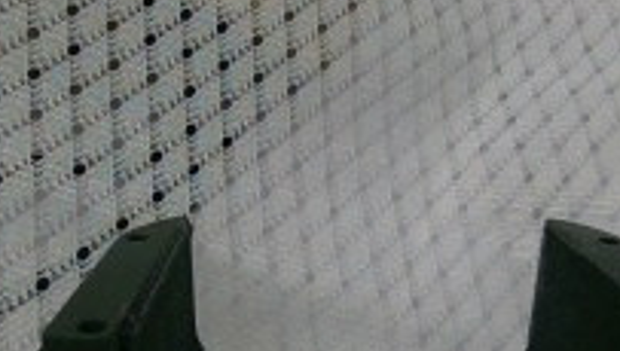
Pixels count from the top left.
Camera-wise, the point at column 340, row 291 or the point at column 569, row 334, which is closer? the point at column 569, row 334
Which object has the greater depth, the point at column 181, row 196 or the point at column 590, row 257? the point at column 181, row 196
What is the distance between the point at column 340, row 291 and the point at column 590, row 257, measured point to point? approx. 6.1 centimetres
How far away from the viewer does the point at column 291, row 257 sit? approx. 14.1 centimetres
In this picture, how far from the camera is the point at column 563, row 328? approx. 8.9 centimetres
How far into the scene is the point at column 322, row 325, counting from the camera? approx. 13.2 centimetres
